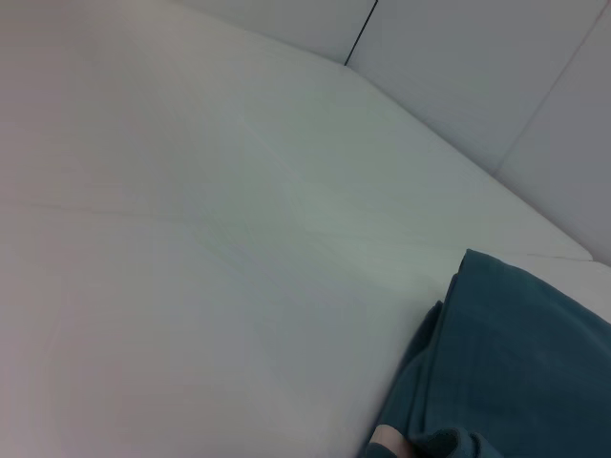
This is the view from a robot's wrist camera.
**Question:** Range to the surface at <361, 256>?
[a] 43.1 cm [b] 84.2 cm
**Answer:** [a]

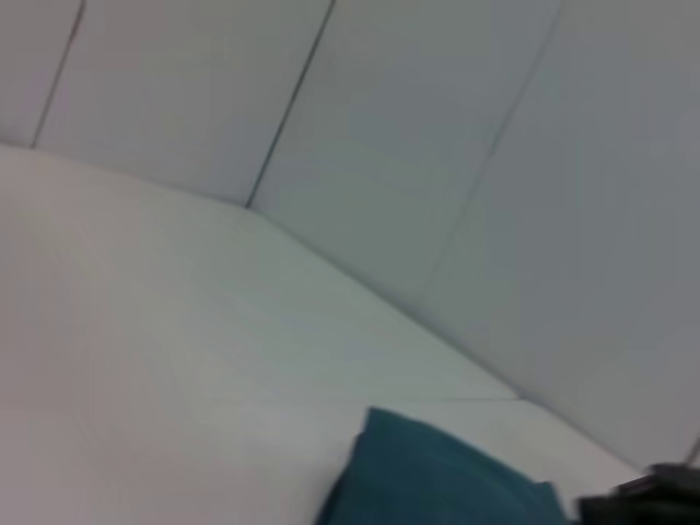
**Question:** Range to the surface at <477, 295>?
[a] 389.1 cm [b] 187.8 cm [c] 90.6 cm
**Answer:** [c]

